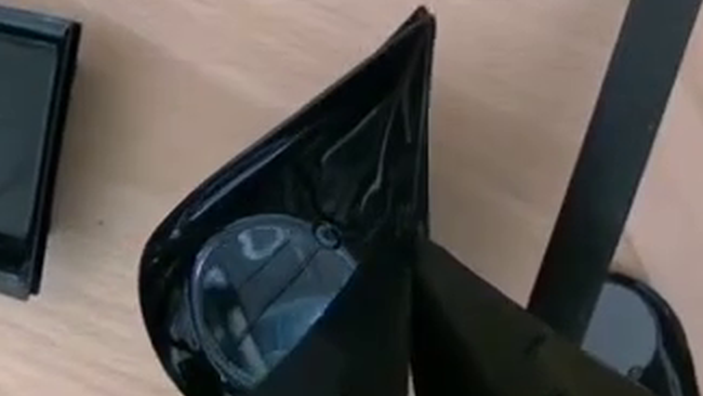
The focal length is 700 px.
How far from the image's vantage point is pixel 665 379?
0.958 ft

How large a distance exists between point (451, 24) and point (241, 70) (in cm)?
4.9

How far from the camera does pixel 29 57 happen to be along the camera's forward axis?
153mm

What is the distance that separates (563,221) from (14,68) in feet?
0.397

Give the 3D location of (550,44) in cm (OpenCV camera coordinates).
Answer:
(4.3, -3.3, 15.1)

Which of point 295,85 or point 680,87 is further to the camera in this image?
point 680,87

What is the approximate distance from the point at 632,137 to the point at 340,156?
0.050 metres

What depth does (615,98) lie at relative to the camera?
0.117m

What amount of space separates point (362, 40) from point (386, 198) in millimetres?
47

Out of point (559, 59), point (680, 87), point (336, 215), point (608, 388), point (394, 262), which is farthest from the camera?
point (680, 87)

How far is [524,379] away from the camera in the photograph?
66mm

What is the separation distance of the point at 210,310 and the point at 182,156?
0.046 m

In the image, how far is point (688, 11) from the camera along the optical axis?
4.50 inches

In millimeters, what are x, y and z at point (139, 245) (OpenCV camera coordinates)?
(-52, 11, 171)

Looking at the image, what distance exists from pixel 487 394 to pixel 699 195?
0.260 m

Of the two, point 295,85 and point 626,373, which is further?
point 626,373

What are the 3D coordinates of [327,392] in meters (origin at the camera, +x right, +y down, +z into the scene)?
(-0.002, 0.017, 0.063)

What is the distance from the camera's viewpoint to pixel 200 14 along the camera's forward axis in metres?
0.160

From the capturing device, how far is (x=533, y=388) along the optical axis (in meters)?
0.064

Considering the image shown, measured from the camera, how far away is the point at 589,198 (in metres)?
0.120

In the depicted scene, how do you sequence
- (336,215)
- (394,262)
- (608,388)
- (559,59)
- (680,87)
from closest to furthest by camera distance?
1. (608,388)
2. (394,262)
3. (336,215)
4. (559,59)
5. (680,87)

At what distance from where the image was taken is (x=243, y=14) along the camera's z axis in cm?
15.8

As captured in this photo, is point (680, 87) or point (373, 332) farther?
point (680, 87)
